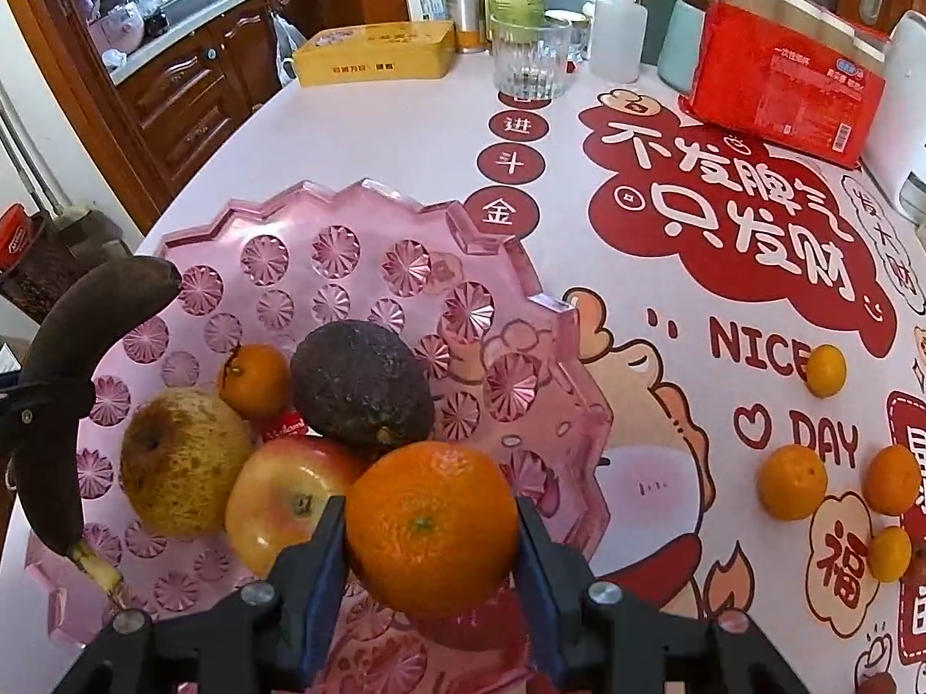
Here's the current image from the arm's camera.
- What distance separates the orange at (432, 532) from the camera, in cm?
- I'd estimate 9.4 cm.
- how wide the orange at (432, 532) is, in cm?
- 4.0 cm
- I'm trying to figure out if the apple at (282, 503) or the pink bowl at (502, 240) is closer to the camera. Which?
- Closer: the apple
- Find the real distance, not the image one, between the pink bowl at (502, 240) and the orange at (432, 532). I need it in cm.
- Close to 13.9 cm.
